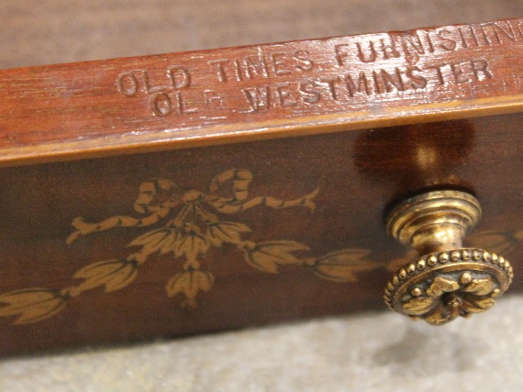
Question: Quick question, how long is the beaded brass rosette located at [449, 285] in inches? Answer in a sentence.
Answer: I'd say 1.0 in.

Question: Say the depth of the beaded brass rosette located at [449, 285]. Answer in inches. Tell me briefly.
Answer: 13.1 in or so.

